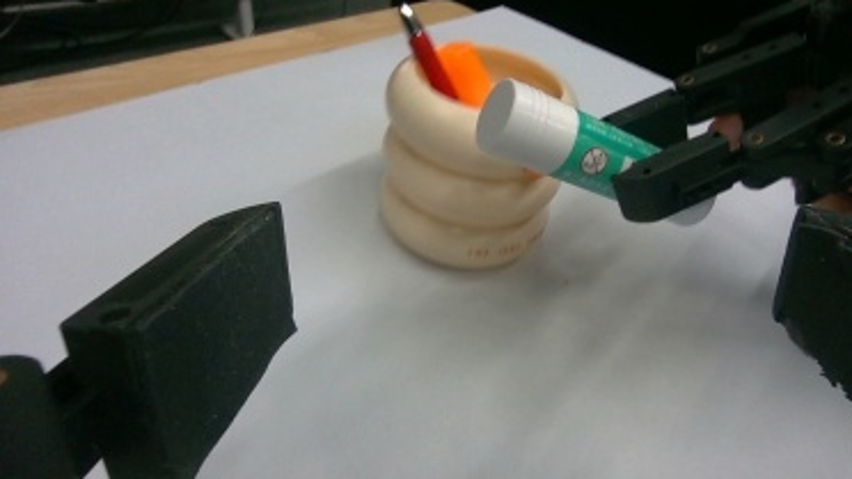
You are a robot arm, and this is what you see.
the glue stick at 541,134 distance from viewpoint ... 159 mm.
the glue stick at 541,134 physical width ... 23 mm.
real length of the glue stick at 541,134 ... 53 mm.
